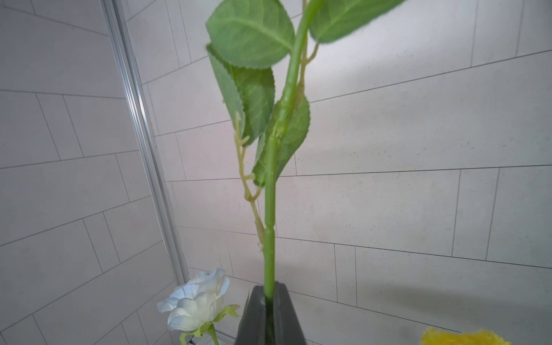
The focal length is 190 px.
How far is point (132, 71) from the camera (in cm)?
47.4
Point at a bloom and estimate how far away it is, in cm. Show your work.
Position in the image: (194, 303)
Edge pixels: (186, 283), (210, 322)
Apparent size = sqrt((210 - 186)**2 + (322 - 283)**2) = 46 px
Real size ~ 4.7 cm
Depth = focal length * real size / apparent size = 190 * 4.7 / 46 = 19.4 cm
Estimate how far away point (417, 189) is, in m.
0.29
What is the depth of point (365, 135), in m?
0.30
